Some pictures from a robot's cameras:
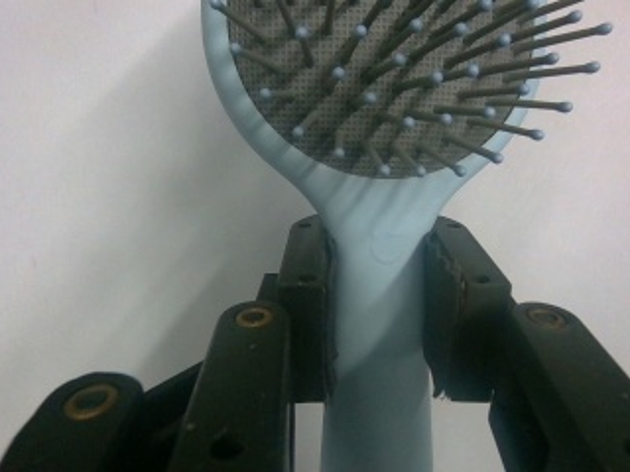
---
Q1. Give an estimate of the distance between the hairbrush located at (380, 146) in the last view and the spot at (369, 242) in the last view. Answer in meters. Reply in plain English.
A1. I'd say 0.019 meters.

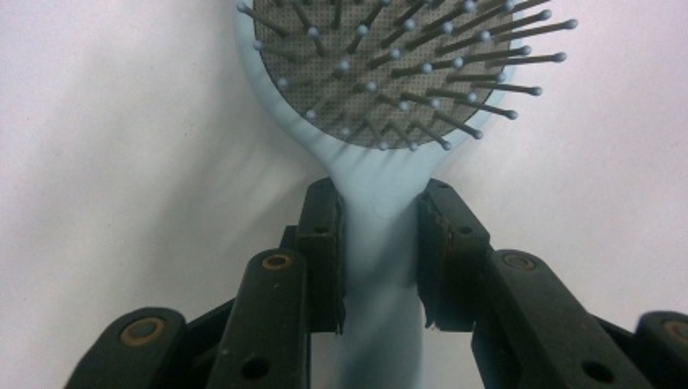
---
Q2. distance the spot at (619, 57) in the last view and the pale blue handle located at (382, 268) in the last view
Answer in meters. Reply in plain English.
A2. They're about 0.096 meters apart.

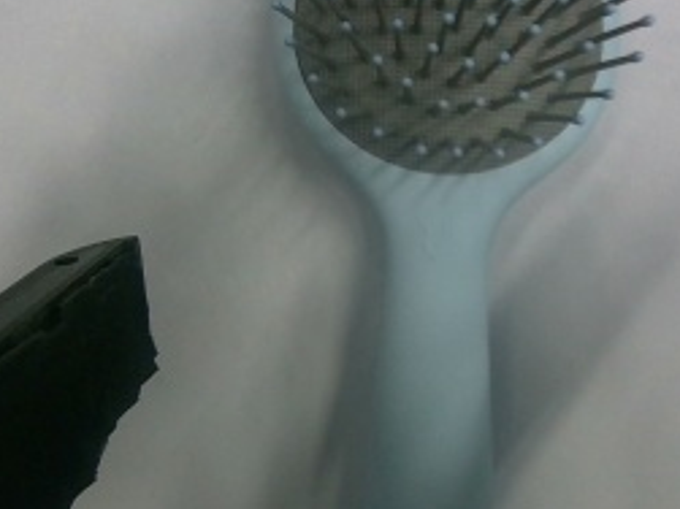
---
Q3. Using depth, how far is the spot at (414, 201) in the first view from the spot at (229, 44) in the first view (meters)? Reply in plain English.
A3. About 0.046 meters.

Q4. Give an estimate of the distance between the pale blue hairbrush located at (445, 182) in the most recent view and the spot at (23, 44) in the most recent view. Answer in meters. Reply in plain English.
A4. They're about 0.109 meters apart.

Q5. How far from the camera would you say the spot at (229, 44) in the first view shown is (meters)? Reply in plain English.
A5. 0.080 meters, roughly.

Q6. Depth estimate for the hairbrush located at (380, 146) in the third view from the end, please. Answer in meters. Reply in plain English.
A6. The depth is 0.081 meters.

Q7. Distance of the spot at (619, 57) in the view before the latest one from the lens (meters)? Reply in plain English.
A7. Its depth is about 0.105 meters.

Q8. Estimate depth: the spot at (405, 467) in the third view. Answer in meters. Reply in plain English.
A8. Maybe 0.089 meters.

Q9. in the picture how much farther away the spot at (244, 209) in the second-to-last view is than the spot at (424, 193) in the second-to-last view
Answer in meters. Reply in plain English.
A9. My estimate is 0.021 meters.

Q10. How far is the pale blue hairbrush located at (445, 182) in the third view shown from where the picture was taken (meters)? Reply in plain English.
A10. The camera is 0.087 meters from the pale blue hairbrush located at (445, 182) in the third view shown.

